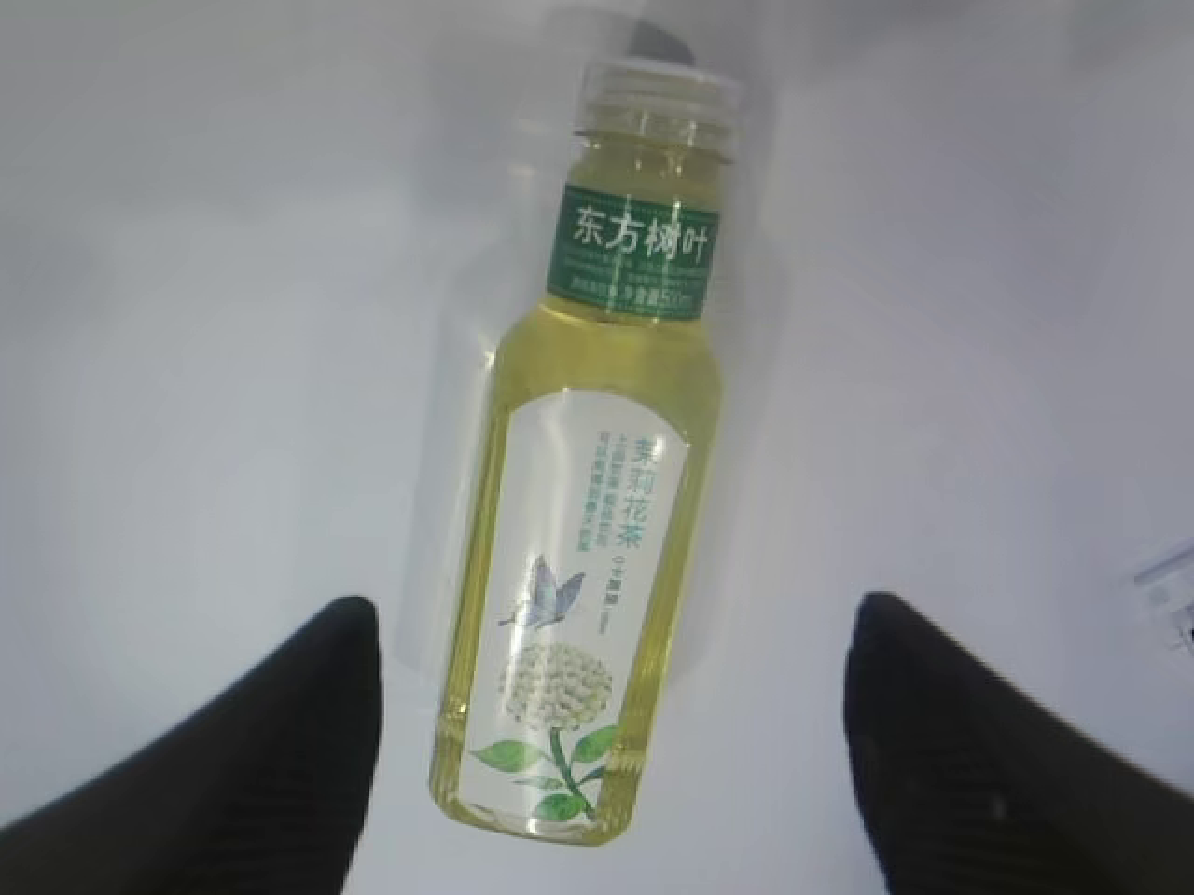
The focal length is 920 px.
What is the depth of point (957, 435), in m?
0.278
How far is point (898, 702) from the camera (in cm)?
10.2
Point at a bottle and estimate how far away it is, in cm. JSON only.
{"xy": [607, 381], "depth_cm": 21.6}
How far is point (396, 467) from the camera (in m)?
0.282
